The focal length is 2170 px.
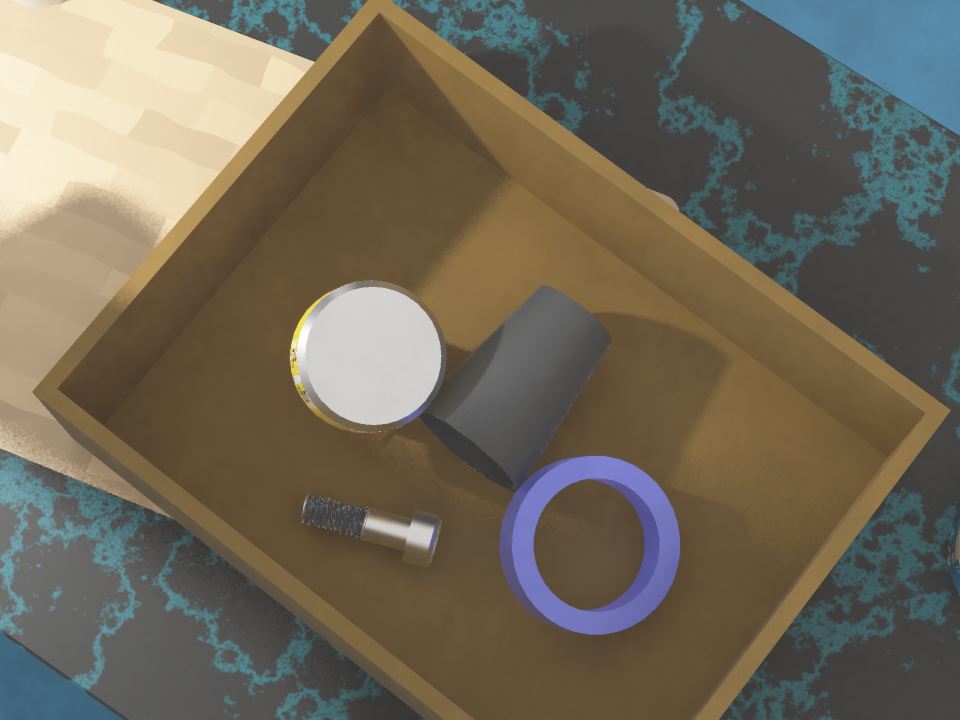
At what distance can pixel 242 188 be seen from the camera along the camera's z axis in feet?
4.047

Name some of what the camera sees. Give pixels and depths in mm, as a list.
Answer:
- can (368, 357): 1208 mm

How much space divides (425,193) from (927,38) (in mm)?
1127

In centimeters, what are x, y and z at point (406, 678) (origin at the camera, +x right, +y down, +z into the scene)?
(-3.9, 16.8, 114.4)

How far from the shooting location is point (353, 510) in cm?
126.4

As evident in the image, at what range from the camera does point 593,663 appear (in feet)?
4.141

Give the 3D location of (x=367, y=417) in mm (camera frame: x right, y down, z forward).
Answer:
(-62, 32, 1206)

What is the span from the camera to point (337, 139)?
1329 millimetres

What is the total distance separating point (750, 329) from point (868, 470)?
114mm

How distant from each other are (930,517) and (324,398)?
1.217 ft

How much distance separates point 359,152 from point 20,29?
23.0cm

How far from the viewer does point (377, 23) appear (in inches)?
49.17

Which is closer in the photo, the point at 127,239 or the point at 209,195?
the point at 209,195

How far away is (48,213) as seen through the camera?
133.5cm

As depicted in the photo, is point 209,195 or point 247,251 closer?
point 209,195

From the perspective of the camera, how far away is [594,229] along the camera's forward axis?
51.47 inches

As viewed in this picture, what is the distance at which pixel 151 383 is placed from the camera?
1.305 m
